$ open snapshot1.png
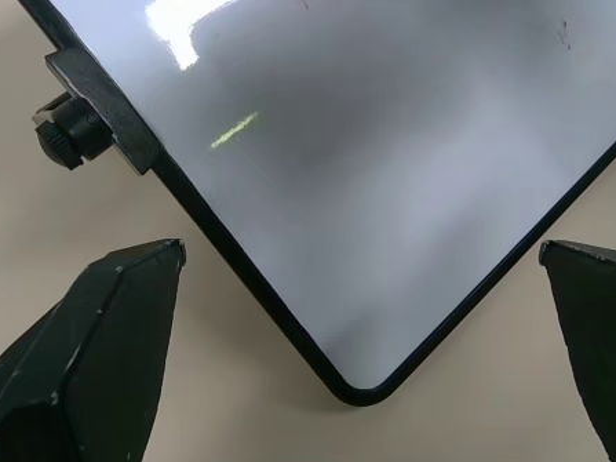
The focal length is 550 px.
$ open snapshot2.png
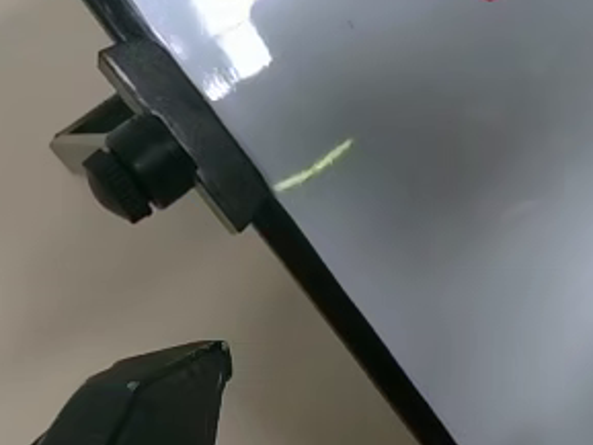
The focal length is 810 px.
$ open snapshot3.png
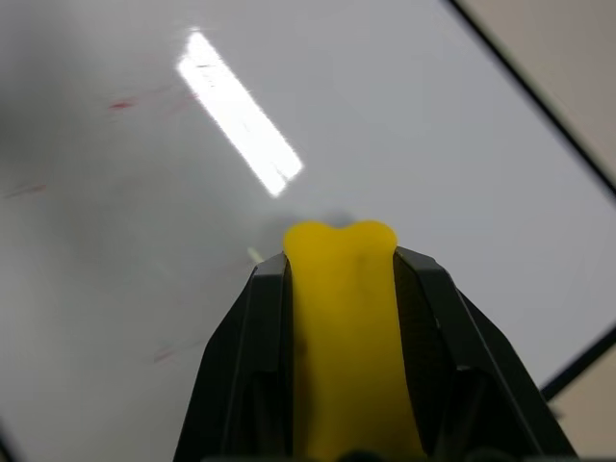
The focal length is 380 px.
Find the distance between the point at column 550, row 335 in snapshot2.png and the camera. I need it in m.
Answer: Somewhere near 0.141 m.
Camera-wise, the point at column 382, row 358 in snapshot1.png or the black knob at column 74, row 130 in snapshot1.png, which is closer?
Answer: The black knob at column 74, row 130 in snapshot1.png, I think.
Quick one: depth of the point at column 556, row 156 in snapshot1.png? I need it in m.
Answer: 0.177 m or so.
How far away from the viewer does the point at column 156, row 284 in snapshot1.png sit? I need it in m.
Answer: It's 0.090 m away.
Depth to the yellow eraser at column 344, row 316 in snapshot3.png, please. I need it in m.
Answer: Somewhere near 0.089 m.
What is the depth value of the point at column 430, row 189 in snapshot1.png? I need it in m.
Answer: Somewhere near 0.158 m.
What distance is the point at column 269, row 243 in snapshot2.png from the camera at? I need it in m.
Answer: The camera is 0.131 m from the point at column 269, row 243 in snapshot2.png.
